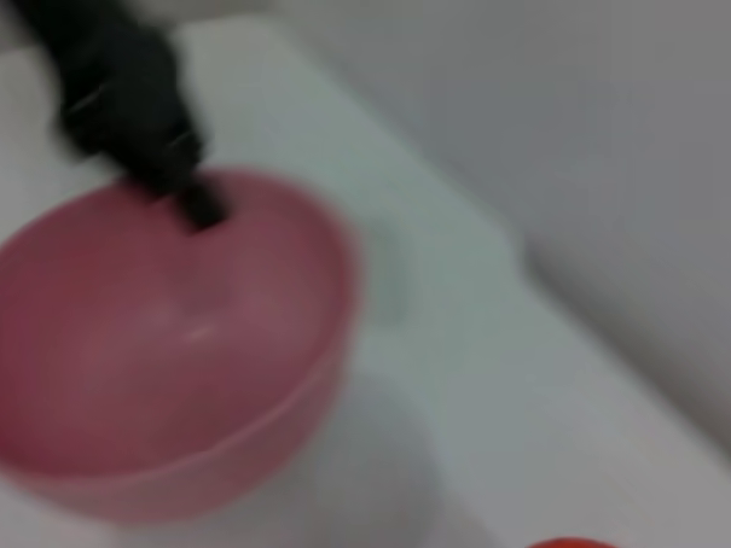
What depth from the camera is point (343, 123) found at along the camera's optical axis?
2.028ft

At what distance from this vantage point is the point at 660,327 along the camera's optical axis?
43.4cm

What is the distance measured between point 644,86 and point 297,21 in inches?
16.33

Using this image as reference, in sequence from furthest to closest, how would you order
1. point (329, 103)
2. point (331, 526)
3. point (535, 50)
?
point (329, 103)
point (535, 50)
point (331, 526)

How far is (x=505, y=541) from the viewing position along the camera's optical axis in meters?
0.33

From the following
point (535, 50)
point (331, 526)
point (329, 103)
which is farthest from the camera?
point (329, 103)

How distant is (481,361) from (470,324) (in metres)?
0.03

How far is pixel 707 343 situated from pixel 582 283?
9.8cm

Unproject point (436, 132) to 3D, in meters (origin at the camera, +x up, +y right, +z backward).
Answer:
(0.113, 0.057, -0.582)

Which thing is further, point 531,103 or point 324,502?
point 531,103

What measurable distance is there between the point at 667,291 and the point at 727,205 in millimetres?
63

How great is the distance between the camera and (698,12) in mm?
361

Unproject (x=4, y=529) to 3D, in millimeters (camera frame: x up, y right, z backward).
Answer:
(-114, -161, -330)

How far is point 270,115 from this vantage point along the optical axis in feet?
2.03

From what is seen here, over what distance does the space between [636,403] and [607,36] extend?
0.20 meters

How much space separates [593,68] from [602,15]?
0.03 m

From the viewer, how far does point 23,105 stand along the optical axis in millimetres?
600

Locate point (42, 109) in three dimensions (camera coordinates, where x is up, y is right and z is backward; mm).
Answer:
(133, -260, -601)

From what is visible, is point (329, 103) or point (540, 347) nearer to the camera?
point (540, 347)

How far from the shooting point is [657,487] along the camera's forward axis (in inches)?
13.72

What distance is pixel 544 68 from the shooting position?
463 millimetres

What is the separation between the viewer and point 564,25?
43.9 centimetres
